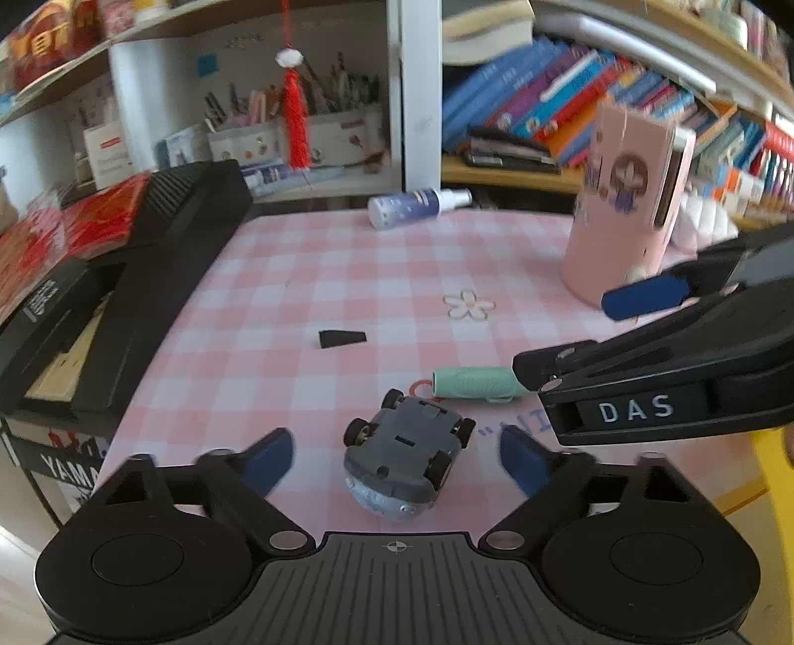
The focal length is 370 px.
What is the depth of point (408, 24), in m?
0.267
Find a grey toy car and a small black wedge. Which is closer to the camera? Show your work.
Grey toy car: at (405, 459), depth ≈ 13.9 cm
Small black wedge: at (341, 339), depth ≈ 25.3 cm
Compare the depths: 13.9 < 25.3
Closer: grey toy car
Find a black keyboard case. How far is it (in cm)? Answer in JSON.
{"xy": [149, 268], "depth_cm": 27.3}
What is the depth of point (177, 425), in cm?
20.2
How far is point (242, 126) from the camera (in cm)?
47.8
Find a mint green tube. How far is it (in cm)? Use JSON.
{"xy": [472, 383], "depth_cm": 20.2}
